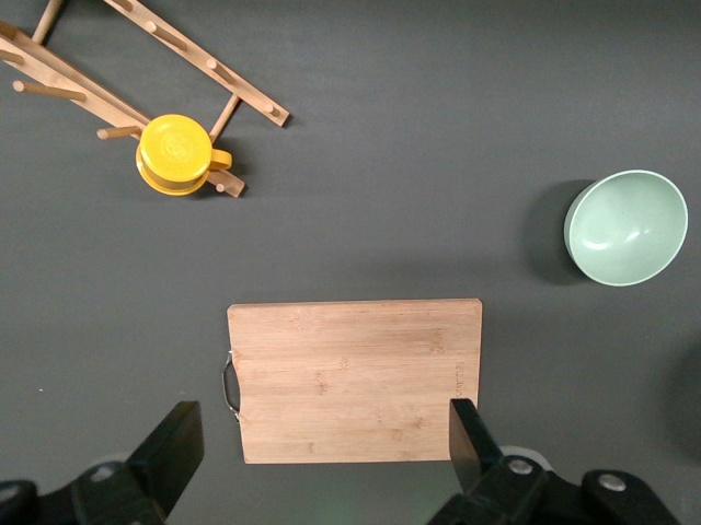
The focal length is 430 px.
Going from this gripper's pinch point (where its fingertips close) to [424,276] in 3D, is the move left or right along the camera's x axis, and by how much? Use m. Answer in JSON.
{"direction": "right", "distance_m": 0.102}

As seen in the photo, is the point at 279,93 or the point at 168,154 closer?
the point at 168,154

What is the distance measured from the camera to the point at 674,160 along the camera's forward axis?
514 mm

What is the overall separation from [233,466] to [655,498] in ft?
2.069

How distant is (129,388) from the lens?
593mm

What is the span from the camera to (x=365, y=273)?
0.551 meters

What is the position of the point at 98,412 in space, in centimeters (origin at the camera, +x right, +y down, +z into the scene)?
(-36.6, 20.9, 60.3)

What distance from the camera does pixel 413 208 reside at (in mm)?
531

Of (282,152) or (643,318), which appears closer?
(282,152)

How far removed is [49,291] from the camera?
560mm

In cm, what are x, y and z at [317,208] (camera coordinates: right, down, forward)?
(-4.6, -7.4, 53.2)

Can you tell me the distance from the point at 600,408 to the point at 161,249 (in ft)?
2.094

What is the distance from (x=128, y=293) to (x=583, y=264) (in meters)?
0.580

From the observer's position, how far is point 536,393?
1.932 ft

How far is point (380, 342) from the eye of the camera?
56.2 centimetres

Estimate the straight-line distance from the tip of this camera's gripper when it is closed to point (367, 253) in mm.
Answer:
390

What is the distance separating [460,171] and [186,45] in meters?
0.338

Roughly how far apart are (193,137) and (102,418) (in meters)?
0.441

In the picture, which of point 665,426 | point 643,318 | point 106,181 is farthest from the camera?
point 665,426

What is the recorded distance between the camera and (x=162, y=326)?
57.0 centimetres

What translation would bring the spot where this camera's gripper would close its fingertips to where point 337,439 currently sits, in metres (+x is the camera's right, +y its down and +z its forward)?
(-0.012, 0.181, 0.434)

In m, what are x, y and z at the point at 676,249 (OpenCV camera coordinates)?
(0.373, -0.020, 0.486)

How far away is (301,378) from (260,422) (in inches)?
3.62

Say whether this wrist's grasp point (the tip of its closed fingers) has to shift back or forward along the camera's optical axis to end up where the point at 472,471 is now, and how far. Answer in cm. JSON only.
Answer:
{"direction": "back", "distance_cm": 4.3}

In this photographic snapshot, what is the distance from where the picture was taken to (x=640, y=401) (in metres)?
0.591

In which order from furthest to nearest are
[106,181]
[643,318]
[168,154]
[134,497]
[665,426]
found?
1. [665,426]
2. [643,318]
3. [106,181]
4. [168,154]
5. [134,497]

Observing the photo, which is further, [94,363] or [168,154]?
[94,363]
